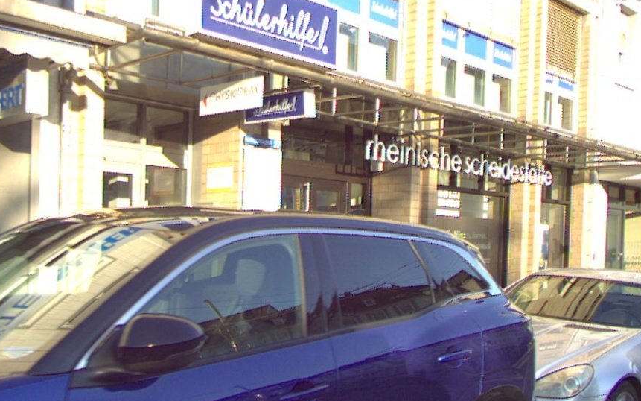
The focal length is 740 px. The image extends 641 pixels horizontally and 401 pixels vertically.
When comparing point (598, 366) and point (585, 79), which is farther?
point (585, 79)

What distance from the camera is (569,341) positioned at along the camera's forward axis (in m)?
5.55

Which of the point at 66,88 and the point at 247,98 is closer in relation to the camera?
the point at 66,88

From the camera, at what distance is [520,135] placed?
1293cm

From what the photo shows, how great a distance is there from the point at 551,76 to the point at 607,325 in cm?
1105

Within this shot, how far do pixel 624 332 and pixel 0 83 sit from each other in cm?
540

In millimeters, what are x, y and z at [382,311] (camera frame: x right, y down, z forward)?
(298, 535, 3762)

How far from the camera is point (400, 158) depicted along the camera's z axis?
12.0 m

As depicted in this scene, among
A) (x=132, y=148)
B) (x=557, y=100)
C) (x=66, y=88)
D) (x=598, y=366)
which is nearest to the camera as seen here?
(x=598, y=366)

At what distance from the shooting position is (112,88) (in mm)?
8873

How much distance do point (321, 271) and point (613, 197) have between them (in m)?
17.3

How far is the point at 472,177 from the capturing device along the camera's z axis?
53.9 feet

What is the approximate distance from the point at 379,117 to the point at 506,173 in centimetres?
351

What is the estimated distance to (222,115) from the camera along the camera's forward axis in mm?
9520

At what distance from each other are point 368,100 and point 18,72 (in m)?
6.31

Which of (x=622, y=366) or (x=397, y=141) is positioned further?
(x=397, y=141)

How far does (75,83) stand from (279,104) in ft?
7.86

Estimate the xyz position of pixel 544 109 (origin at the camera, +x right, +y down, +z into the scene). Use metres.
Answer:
(4.29, -1.68, 15.43)

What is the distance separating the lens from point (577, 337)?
5.66 m

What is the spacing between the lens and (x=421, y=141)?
12.3 metres

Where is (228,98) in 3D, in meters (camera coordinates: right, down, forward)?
(-1.01, -1.06, 7.95)

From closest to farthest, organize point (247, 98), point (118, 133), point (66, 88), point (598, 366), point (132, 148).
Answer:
point (598, 366), point (66, 88), point (247, 98), point (132, 148), point (118, 133)

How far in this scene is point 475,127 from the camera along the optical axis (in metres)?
13.4
